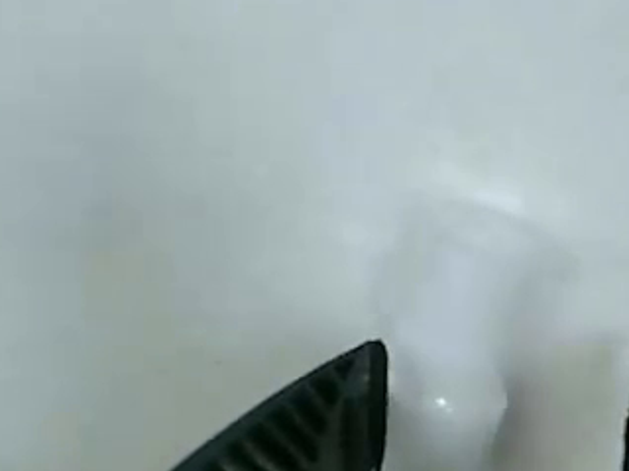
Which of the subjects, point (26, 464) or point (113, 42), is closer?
point (113, 42)

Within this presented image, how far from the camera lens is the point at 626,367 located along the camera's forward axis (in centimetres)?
13.9

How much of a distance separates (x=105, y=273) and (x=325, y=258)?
0.125 ft

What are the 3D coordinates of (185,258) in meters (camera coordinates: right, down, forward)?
(-0.021, 0.004, 0.152)

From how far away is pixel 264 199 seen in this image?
145mm

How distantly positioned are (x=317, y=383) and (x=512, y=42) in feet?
0.185

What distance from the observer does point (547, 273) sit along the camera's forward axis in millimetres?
137

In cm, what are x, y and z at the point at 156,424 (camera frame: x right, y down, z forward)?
(-2.8, 3.4, 16.5)

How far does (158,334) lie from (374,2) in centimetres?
6.8

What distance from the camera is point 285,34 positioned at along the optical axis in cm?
13.5

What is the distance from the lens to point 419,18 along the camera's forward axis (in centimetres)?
12.9

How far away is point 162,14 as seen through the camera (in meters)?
0.139

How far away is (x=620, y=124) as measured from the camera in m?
0.127

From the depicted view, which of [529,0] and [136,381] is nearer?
[529,0]

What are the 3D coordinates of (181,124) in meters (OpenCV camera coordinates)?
(-0.020, -0.017, 0.144)

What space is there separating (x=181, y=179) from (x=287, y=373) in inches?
1.47

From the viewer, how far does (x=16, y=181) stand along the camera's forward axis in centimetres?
15.4

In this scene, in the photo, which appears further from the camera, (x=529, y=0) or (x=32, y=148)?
(x=32, y=148)

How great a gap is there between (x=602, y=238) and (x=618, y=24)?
0.106ft

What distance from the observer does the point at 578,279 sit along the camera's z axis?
0.136 meters
